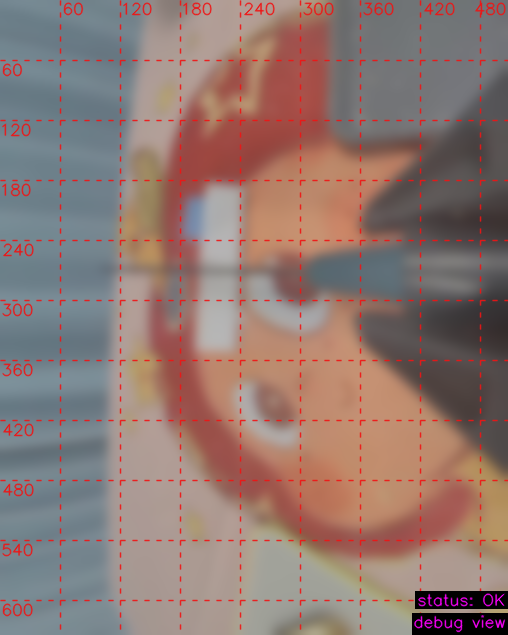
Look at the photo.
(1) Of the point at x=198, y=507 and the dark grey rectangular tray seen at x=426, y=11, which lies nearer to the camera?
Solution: the dark grey rectangular tray seen at x=426, y=11
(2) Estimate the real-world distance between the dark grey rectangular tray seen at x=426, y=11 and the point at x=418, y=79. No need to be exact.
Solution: 4 cm
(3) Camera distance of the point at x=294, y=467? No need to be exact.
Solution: 20 cm
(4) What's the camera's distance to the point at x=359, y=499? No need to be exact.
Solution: 17 cm
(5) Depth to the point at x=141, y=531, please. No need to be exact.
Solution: 38 cm
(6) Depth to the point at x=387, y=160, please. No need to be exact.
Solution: 15 cm
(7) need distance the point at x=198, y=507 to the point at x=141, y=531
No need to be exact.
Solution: 17 cm
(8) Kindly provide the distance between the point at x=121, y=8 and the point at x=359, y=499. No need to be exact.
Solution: 122 cm
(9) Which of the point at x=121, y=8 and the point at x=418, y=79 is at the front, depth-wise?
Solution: the point at x=418, y=79
